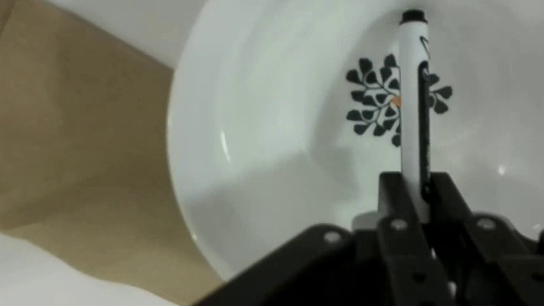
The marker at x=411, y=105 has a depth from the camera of 0.159 meters.
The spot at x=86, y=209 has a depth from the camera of 0.213 meters.
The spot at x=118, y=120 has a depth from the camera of 0.195 meters.
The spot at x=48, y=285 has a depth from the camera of 0.235 meters.
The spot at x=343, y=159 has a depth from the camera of 0.198 meters.
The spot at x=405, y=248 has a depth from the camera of 0.111 meters.
